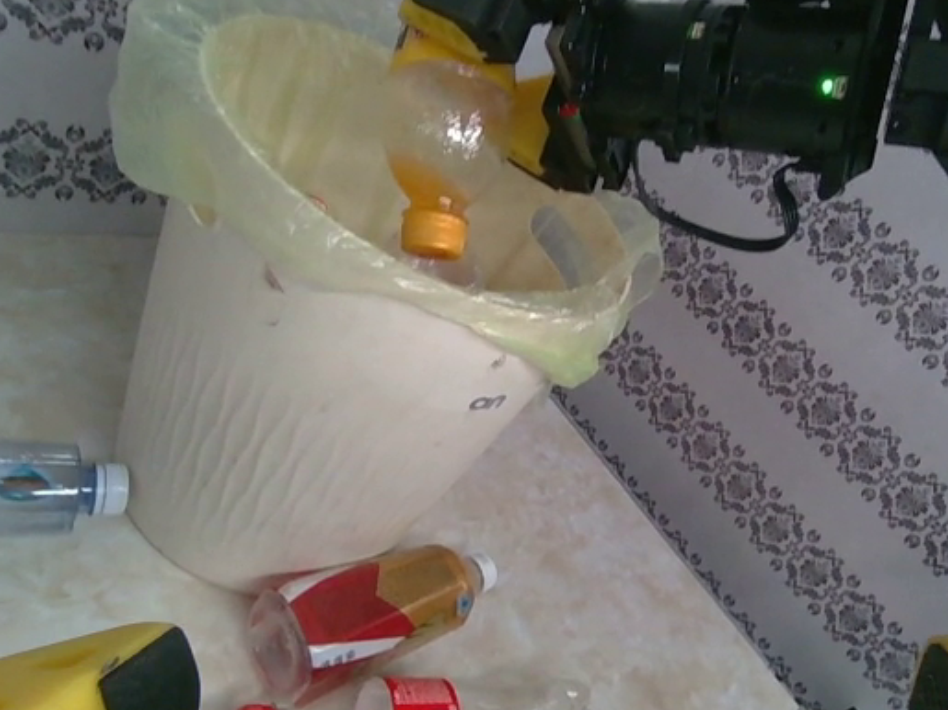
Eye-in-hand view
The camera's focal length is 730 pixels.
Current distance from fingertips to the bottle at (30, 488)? ~0.444 meters.
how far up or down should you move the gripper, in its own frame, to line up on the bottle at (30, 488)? 0.157 meters down.
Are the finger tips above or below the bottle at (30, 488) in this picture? Below.
